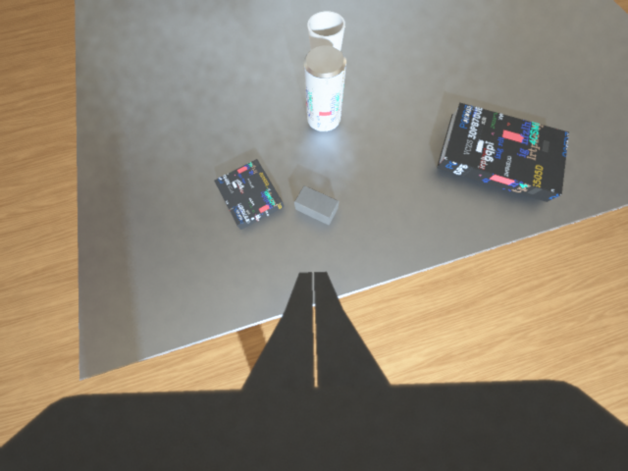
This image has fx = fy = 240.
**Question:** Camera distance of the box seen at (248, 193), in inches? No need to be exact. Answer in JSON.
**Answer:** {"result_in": 16}

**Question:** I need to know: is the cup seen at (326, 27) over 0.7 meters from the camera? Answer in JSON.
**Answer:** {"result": false}

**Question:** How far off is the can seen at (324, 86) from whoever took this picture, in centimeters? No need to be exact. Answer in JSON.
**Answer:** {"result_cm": 38}

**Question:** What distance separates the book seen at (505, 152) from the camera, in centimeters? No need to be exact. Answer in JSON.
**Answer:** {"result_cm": 42}

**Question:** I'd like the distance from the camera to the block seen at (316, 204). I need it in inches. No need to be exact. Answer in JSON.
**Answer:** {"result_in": 16}

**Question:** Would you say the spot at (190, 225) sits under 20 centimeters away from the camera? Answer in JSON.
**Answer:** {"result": false}

